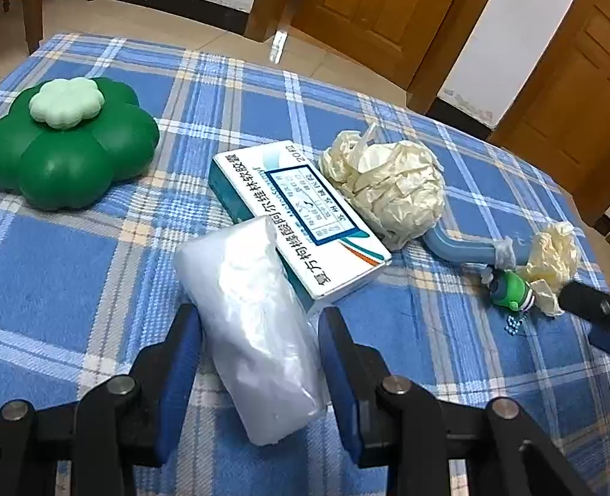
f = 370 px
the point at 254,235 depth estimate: 11.7 centimeters
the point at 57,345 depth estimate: 11.2 centimeters
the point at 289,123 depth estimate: 24.4 centimeters
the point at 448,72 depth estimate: 148.7 centimeters
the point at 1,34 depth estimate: 105.4 centimeters
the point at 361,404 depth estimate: 7.3 centimeters
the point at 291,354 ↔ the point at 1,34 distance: 195.1 centimeters
